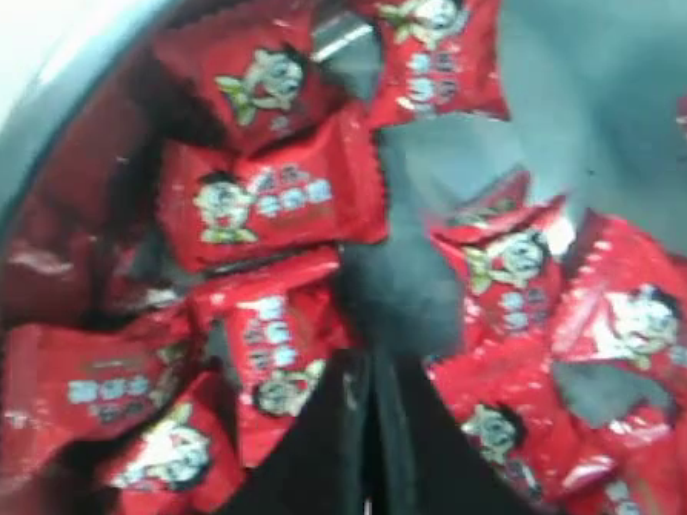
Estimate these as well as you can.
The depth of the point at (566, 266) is 15 cm.
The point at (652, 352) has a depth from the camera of 15 cm.
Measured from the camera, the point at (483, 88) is 14 cm away.
